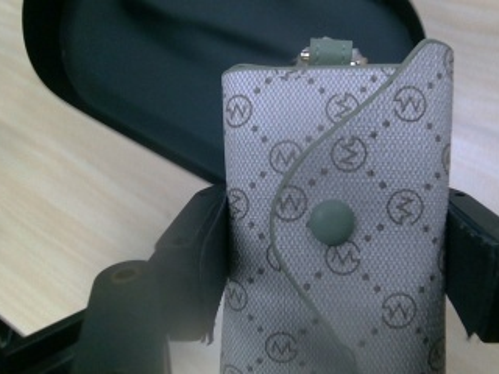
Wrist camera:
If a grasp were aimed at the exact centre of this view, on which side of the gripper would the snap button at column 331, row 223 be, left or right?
Right
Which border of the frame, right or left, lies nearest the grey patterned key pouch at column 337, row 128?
Right
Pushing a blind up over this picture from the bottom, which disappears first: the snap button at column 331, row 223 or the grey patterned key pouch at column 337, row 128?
The snap button
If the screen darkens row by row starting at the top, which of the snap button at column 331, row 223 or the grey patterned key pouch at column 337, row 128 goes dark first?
The grey patterned key pouch
